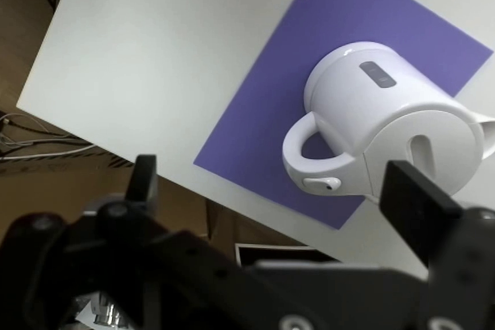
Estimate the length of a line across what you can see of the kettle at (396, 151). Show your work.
Real size ≈ 20.7 cm
Endpoints: (304, 91), (457, 191)
Size in the image = √((457 − 304)² + (191 − 91)²) = 183 px
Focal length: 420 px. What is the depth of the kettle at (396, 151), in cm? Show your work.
Depth = focal length × real size ÷ size in the image = 420 × 20.7 ÷ 183 = 47.5 cm
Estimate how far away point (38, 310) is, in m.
0.081
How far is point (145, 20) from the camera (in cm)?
52.0
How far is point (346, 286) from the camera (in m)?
0.091
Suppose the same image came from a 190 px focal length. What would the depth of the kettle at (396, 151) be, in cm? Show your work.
Depth = focal length × real size ÷ size in the image = 190 × 20.7 ÷ 183 = 21.5 cm
